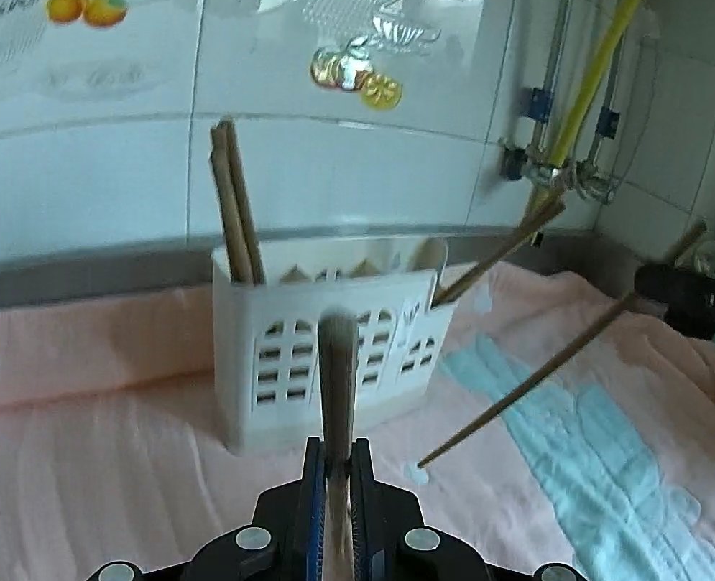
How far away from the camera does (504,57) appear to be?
441 millimetres

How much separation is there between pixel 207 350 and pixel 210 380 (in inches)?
1.10

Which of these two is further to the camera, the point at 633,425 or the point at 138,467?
the point at 633,425

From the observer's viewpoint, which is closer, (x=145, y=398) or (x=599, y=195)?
(x=145, y=398)

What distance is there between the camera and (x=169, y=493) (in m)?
0.260

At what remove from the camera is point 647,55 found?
0.533 meters

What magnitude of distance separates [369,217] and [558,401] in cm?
28.3

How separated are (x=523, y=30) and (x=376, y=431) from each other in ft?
1.549

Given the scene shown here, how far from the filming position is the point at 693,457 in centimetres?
36.8

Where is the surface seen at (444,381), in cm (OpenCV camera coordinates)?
(8.9, 9.1, 43.7)

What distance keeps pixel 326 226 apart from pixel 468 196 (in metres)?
0.189

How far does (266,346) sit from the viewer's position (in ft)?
0.897

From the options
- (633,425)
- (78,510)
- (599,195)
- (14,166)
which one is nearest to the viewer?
(78,510)

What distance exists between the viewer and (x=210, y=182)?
360 mm

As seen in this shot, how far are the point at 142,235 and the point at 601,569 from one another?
18.18 inches

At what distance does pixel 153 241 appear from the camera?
35.5 centimetres

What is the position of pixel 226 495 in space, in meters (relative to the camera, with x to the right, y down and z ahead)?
(-0.089, 0.139, 0.270)

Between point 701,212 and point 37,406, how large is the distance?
2.817 ft

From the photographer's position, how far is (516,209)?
0.571 meters

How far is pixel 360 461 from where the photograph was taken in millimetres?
106

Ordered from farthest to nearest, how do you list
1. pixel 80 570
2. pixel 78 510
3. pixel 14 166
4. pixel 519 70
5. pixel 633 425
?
1. pixel 519 70
2. pixel 633 425
3. pixel 14 166
4. pixel 78 510
5. pixel 80 570

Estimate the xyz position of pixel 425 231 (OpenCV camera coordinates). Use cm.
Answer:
(7.8, -6.9, 50.7)

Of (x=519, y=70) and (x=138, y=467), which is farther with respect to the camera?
(x=519, y=70)
